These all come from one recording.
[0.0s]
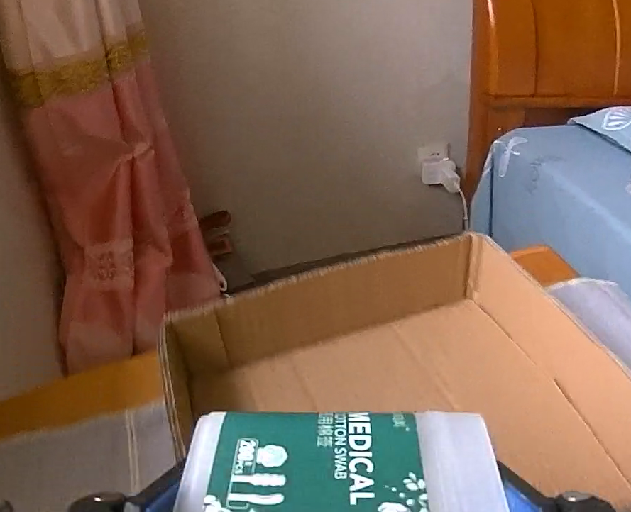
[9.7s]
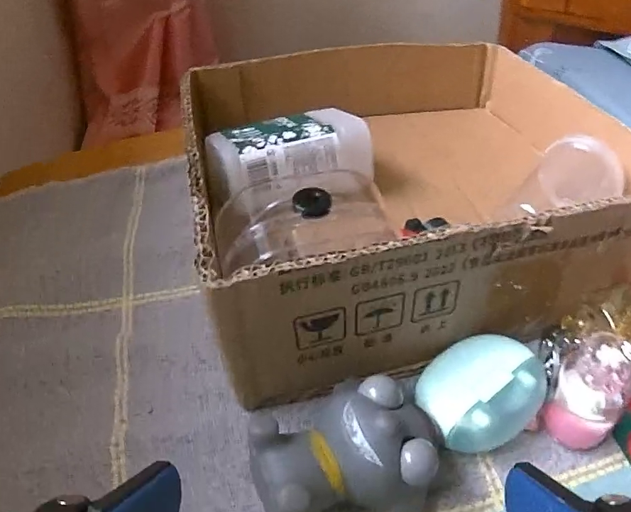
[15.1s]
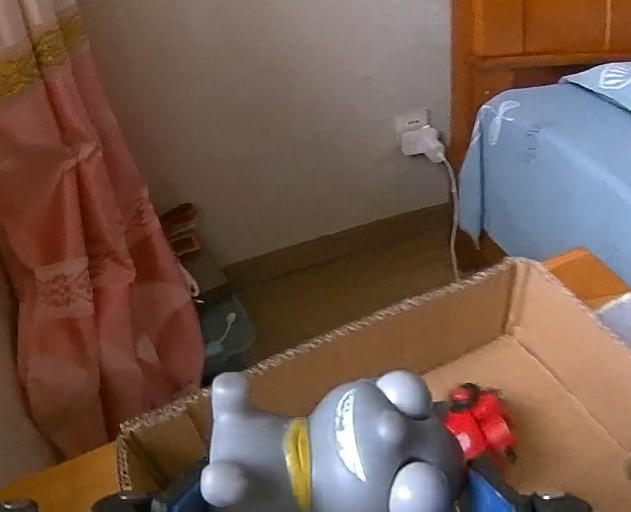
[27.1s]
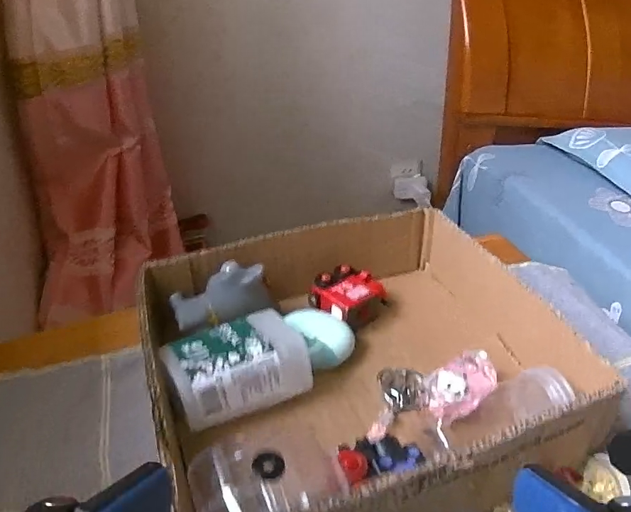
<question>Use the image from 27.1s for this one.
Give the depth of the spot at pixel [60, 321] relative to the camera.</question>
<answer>The spot at pixel [60, 321] sits about 79.9cm away.</answer>
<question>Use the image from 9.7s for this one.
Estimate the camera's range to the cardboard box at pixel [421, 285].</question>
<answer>The cardboard box at pixel [421, 285] sits about 20.2cm away.</answer>
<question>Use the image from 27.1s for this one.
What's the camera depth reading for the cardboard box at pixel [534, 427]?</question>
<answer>23.1cm or so.</answer>
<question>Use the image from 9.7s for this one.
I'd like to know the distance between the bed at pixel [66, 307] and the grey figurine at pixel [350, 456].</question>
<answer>About 19.1cm apart.</answer>
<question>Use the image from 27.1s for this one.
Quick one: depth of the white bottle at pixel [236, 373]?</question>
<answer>Depth: 29.8cm.</answer>
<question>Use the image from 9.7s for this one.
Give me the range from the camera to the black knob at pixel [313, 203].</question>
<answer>Its depth is about 19.5cm.</answer>
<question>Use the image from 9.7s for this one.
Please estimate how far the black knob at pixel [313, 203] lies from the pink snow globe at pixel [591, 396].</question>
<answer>13.2cm</answer>
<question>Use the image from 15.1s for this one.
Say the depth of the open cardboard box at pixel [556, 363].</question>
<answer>29.5cm or so.</answer>
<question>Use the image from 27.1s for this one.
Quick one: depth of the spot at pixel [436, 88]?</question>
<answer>130.0cm, roughly.</answer>
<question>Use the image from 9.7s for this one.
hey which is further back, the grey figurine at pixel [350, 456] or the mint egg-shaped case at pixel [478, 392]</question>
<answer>Looks like the mint egg-shaped case.</answer>
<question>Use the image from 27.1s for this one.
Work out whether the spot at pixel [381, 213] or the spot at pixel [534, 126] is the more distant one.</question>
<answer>It would be the spot at pixel [381, 213].</answer>
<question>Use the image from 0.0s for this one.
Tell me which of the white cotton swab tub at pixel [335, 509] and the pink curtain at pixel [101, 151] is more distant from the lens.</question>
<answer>That's the pink curtain.</answer>
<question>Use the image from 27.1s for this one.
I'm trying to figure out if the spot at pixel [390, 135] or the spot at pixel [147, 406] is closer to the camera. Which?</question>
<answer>Pretty sure it's the spot at pixel [147, 406].</answer>
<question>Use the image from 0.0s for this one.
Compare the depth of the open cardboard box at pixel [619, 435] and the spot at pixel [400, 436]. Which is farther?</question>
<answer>The open cardboard box at pixel [619, 435] is deeper.</answer>
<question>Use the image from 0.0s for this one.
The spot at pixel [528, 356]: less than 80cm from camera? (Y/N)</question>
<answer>Y</answer>
